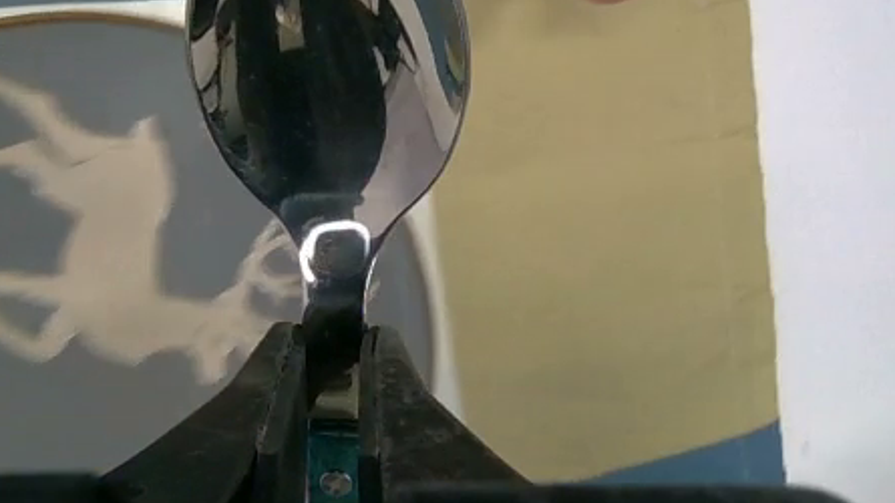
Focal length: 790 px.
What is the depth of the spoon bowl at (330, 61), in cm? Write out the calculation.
Actual span ≈ 4.2 cm
Edges: (215, 144), (468, 26)
Span in pixels = sqrt((468 - 215)^2 + (144 - 26)^2) = 279 px
Depth = focal length * actual span / span in pixels = 790 * 4.2 / 279 = 11.9 cm
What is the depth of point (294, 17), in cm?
10.8
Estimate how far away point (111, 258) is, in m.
0.246
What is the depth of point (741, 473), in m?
0.338
